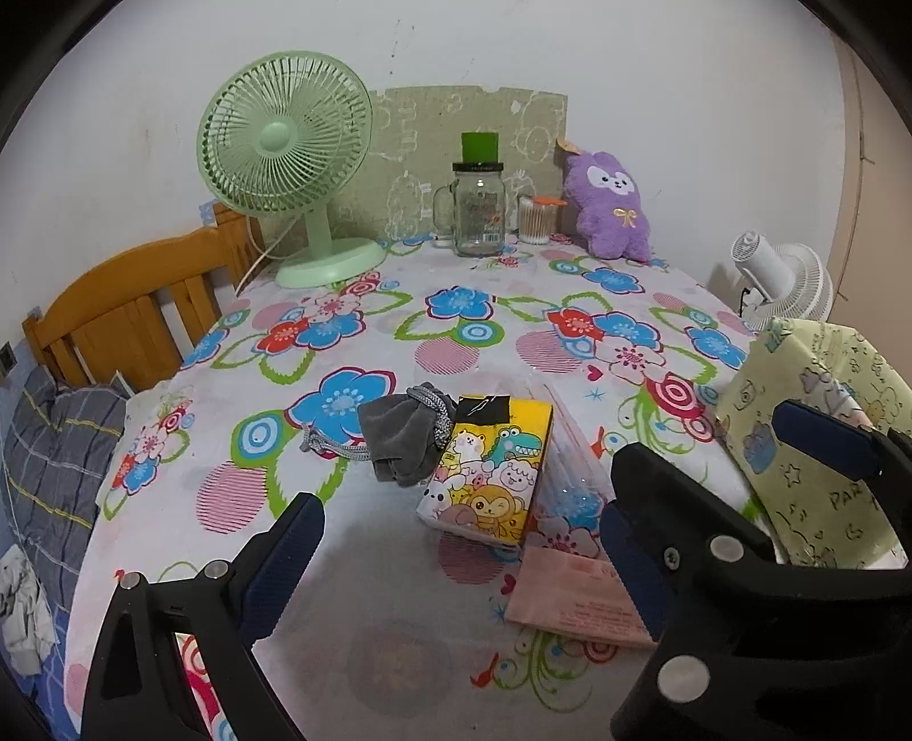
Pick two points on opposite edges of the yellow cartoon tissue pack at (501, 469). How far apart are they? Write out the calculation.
Physical size ≈ 4.7 cm
Opposite edges: (443, 455), (537, 478)
Size in the image = √((537 - 443)² + (478 - 455)²) = 97 px
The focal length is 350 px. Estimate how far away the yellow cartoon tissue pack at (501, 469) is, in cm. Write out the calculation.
Depth = focal length × physical size / size in the image = 350 × 4.7 / 97 = 17.0 cm
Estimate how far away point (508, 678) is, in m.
0.114
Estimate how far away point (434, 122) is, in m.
0.450
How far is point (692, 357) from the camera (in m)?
0.285
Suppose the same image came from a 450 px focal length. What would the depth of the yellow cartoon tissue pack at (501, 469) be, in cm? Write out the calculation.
Depth = focal length × physical size / size in the image = 450 × 4.7 / 97 = 21.8 cm
